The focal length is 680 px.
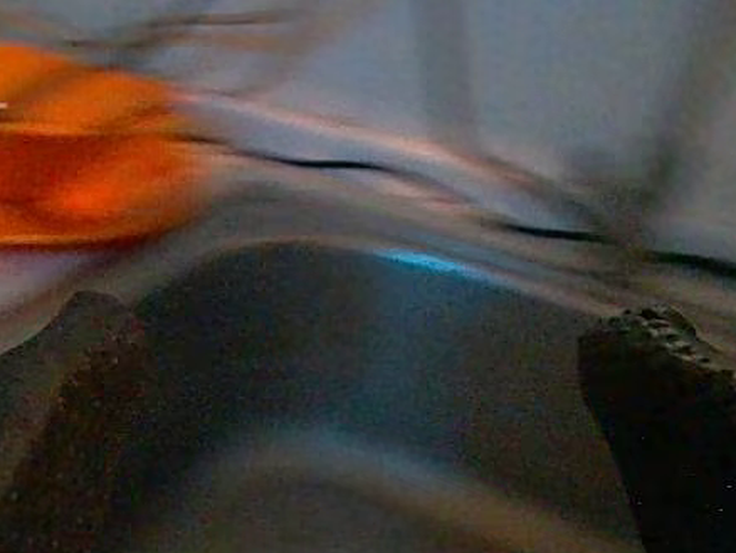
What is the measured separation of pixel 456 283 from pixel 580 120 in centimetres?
12.7

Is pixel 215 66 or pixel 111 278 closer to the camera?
pixel 111 278

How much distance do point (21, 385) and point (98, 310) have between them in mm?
19

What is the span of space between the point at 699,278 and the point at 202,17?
1.247 ft

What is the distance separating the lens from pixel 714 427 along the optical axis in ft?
0.251

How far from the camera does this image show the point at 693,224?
1.483 feet

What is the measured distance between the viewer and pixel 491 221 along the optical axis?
0.474 m

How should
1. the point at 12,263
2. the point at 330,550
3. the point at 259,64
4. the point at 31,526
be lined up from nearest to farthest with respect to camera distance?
the point at 31,526, the point at 12,263, the point at 330,550, the point at 259,64

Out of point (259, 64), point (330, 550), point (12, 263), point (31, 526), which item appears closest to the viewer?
point (31, 526)

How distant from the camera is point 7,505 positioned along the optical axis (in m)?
0.058

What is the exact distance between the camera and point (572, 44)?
1.346ft

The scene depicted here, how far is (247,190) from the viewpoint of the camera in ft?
1.477

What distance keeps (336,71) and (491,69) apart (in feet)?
0.358

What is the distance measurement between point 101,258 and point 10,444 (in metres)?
0.294

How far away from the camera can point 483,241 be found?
0.446 meters

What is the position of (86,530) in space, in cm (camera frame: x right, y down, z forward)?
(-3.3, 2.9, 7.5)

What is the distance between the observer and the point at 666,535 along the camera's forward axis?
0.275 ft

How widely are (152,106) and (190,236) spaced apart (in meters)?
0.091

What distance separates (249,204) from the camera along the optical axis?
43.4 centimetres

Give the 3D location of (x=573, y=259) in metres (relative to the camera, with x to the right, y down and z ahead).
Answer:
(0.130, -0.011, 0.442)

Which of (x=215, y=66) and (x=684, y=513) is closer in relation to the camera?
(x=684, y=513)

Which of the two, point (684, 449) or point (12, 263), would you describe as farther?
point (12, 263)

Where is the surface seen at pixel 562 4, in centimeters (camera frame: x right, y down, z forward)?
(11.2, -15.9, 40.4)
